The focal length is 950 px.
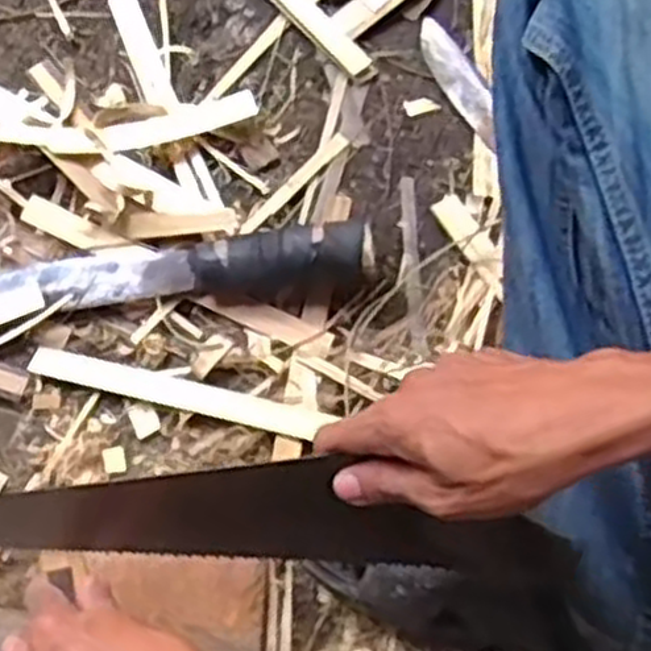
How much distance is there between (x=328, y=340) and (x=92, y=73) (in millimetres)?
287

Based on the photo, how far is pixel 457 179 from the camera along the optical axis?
741 mm

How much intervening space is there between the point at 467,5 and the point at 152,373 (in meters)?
0.399

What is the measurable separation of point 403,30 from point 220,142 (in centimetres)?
17.9

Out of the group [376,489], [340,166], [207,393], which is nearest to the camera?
[376,489]

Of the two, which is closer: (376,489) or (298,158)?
(376,489)

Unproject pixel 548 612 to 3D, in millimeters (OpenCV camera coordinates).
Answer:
(123, 159, 570)

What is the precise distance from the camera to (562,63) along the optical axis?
0.459 m

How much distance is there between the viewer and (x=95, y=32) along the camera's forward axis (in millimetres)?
752

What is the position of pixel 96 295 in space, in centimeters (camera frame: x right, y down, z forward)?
(-16.6, -2.2, 67.5)

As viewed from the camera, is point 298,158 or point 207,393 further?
point 298,158

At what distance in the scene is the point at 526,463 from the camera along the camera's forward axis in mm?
416

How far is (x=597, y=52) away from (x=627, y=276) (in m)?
0.110

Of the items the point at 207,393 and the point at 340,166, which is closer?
the point at 207,393

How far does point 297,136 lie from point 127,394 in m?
0.241

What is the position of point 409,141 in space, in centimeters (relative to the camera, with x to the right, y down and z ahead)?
(6.5, -14.6, 74.6)

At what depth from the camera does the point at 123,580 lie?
23.80 inches

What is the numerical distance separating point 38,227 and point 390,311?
26.7cm

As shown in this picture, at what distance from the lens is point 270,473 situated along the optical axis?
0.500 m

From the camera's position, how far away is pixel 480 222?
72.6 centimetres

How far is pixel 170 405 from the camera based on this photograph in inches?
26.15

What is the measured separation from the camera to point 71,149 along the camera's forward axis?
674mm

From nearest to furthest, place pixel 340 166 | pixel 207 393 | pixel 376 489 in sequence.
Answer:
1. pixel 376 489
2. pixel 207 393
3. pixel 340 166
